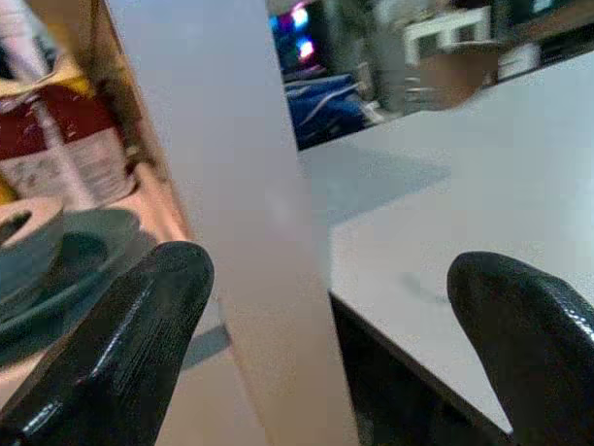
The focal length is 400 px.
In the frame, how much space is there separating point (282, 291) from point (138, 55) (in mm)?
174

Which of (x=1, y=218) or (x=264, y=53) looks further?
(x=1, y=218)

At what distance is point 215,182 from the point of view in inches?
9.30

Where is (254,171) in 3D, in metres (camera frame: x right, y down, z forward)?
(-0.026, -0.032, 0.244)

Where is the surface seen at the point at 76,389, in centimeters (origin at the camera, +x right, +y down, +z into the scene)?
(-3.1, 2.3, 5.5)

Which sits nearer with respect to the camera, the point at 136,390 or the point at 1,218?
the point at 136,390

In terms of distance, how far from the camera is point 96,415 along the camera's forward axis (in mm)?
56

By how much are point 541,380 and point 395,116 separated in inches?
36.64

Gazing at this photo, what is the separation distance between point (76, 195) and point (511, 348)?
538mm

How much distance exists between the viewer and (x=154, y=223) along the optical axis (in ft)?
1.266

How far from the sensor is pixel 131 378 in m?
0.063

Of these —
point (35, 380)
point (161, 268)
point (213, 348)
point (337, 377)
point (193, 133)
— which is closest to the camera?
point (35, 380)

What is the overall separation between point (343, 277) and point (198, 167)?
0.684 feet

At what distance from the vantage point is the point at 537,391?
69 mm

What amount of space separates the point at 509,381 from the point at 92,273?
25.3 cm

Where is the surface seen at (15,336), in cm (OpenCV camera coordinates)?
(-17.0, 6.8, 23.5)

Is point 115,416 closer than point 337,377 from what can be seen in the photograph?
Yes

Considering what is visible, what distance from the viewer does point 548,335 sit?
2.60 inches

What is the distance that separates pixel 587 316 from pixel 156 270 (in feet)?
0.254

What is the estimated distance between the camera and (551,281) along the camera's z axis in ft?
0.243

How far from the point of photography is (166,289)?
7.5 cm

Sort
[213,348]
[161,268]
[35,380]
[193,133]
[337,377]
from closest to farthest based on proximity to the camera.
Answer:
1. [35,380]
2. [161,268]
3. [193,133]
4. [213,348]
5. [337,377]

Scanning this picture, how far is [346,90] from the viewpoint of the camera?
0.921 meters
